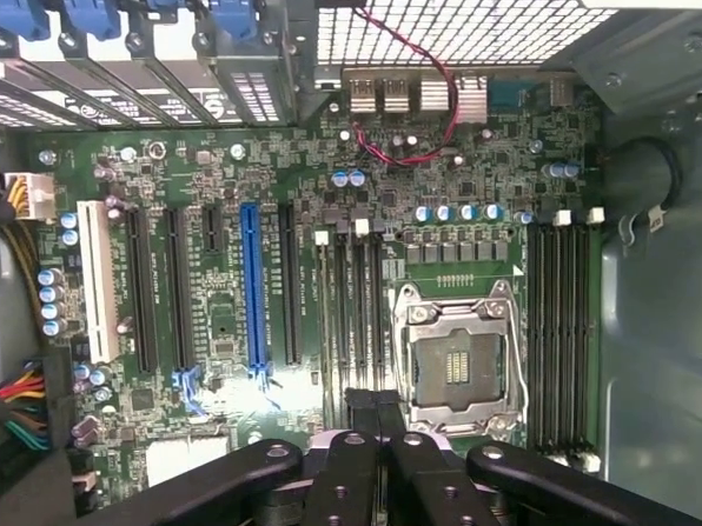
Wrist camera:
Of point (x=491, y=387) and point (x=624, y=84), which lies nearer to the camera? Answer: point (x=624, y=84)
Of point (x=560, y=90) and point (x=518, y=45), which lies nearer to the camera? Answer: point (x=518, y=45)
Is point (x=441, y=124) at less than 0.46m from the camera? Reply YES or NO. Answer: YES
